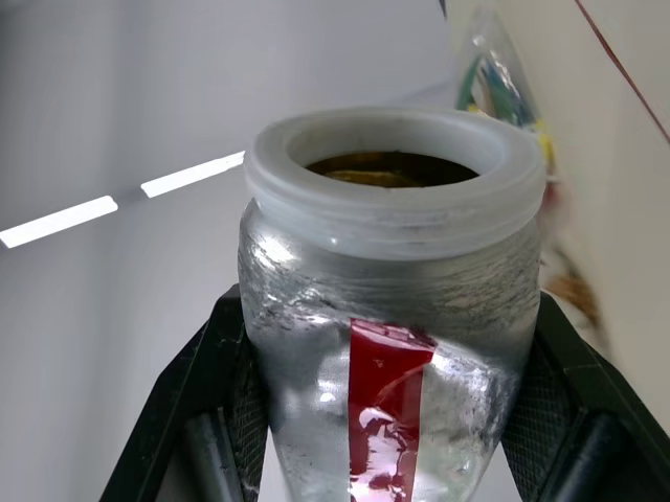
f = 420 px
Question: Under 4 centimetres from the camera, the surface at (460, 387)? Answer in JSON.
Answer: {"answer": false}

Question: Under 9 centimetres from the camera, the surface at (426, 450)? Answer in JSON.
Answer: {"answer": true}

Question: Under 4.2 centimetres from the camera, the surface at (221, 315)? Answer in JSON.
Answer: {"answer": false}

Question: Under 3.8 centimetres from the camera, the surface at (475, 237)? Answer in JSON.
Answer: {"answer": false}

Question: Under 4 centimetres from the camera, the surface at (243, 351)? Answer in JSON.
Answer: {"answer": false}

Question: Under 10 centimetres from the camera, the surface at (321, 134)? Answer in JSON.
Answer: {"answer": true}

